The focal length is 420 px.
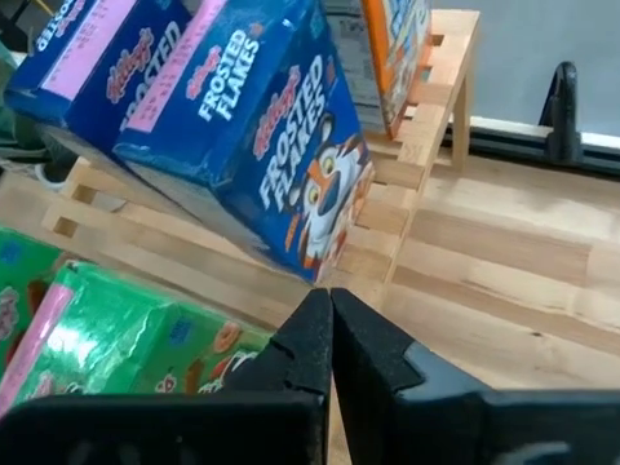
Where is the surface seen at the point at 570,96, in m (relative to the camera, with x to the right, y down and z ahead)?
(0.217, -0.114, 0.356)

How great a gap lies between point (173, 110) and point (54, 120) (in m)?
0.057

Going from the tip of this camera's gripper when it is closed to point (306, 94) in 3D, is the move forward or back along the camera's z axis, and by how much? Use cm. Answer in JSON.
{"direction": "forward", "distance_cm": 3.5}

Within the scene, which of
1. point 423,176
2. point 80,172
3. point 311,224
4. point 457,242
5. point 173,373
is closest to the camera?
point 173,373

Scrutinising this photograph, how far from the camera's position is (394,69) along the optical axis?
0.663ft

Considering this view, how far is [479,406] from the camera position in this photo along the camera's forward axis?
3.7cm

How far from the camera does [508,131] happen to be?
1.281 feet

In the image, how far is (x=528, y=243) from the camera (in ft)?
1.185

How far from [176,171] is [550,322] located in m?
0.325

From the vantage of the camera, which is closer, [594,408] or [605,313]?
[594,408]

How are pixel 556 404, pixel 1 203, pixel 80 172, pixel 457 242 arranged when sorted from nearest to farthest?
1. pixel 556 404
2. pixel 80 172
3. pixel 457 242
4. pixel 1 203

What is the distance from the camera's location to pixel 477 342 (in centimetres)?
34.5

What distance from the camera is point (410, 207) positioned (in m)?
0.226

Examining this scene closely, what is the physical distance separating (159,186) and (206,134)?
0.127ft

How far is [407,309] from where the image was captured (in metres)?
0.371

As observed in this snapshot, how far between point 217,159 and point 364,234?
12.4 centimetres

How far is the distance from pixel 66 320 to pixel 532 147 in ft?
1.282

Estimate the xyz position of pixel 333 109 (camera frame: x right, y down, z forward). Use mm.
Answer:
(9, -49, 166)

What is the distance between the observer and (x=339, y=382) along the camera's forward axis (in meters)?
0.091

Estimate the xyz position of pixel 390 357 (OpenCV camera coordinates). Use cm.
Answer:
(1.3, 2.0, 6.9)

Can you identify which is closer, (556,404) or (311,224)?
(556,404)

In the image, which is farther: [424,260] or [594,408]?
[424,260]

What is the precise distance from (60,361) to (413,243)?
1.081ft

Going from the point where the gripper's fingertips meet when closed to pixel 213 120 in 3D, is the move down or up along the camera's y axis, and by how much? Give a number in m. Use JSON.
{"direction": "up", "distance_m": 0.051}

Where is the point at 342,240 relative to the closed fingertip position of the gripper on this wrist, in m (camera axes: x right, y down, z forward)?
(0.011, -0.014, 0.111)

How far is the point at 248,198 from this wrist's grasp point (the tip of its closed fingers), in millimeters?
45

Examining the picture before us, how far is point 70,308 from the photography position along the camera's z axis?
11.0cm
